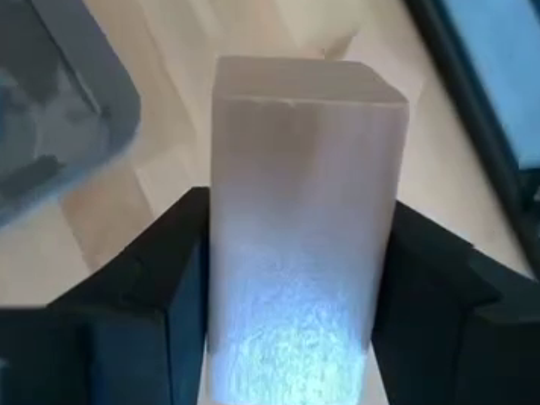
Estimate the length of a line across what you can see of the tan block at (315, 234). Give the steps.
True size ≈ 3.0 cm
Endpoints: (210, 229), (387, 239)
Size in pixels = √((387 − 210)² + (239 − 229)²) = 177 px
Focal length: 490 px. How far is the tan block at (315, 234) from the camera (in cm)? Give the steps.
Depth = focal length × true size ÷ size in pixels = 490 × 3.0 ÷ 177 = 8.3 cm
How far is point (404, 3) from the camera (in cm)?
38.2
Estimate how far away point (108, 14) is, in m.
0.313
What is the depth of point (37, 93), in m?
0.293
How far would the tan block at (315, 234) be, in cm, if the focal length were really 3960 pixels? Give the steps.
Depth = focal length × true size ÷ size in pixels = 3960 × 3.0 ÷ 177 = 67.1 cm
